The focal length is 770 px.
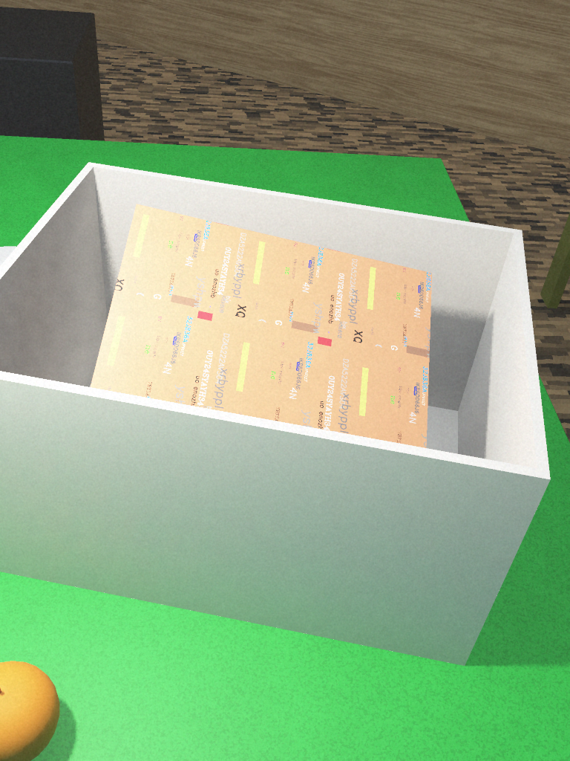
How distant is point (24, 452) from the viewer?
52.9 centimetres

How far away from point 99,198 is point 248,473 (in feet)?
1.177

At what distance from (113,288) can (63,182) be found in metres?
0.417

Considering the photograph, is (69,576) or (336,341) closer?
(336,341)

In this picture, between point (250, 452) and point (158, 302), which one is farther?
point (158, 302)

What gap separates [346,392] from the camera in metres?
0.560

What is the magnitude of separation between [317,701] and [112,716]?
0.490ft

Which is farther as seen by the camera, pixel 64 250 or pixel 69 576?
pixel 64 250

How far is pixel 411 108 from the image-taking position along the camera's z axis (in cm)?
329.7

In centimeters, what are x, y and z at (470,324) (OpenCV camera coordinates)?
(18.1, -5.4, 74.7)

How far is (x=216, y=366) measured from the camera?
0.545 m

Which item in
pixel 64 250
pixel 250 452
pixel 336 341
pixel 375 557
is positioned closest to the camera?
pixel 250 452

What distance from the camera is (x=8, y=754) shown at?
487 millimetres

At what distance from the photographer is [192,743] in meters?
0.543

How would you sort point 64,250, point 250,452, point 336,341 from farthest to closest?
1. point 64,250
2. point 336,341
3. point 250,452

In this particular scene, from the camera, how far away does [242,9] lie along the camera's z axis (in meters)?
3.354

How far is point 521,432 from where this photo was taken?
0.520 meters

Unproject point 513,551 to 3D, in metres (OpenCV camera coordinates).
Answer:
(0.150, 0.112, 0.505)

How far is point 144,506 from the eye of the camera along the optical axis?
54.4cm

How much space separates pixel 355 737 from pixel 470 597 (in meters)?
0.131

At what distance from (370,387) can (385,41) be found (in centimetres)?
298.8

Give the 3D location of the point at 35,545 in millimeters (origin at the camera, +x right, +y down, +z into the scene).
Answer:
(-194, 128, 599)

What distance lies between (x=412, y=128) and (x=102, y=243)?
8.926 feet
